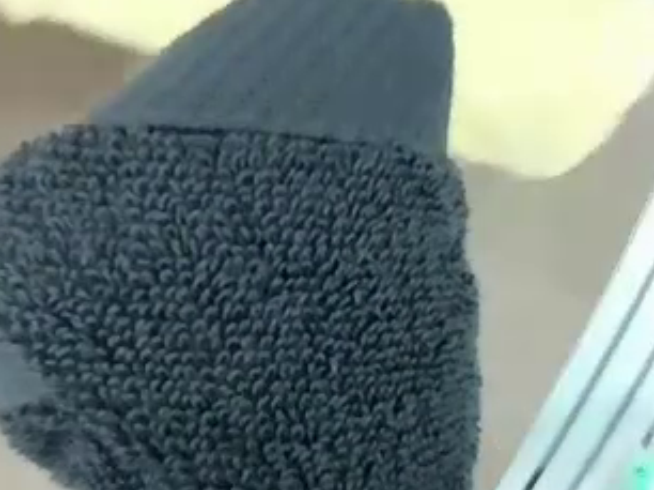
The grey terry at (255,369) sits 8.6 centimetres from the camera.
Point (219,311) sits 8.6 centimetres from the camera.
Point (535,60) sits 22.1 centimetres from the camera.
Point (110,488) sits 8.5 centimetres from the camera.
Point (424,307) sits 9.2 centimetres from the camera.
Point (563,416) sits 48.4 centimetres from the camera.
